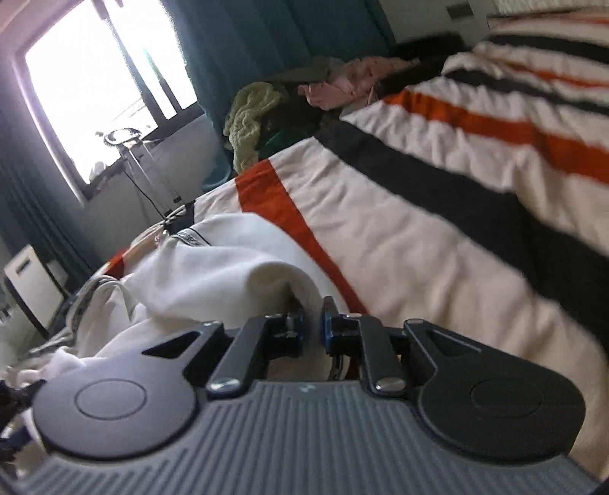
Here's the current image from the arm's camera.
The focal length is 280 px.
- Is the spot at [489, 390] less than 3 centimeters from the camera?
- No.
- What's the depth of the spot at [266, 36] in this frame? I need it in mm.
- 1378 millimeters.
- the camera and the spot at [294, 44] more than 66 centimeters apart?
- Yes.
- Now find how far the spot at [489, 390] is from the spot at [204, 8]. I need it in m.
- 1.90 meters.
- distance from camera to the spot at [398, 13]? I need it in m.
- 1.41 meters.
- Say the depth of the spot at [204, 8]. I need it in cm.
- 118 centimeters.
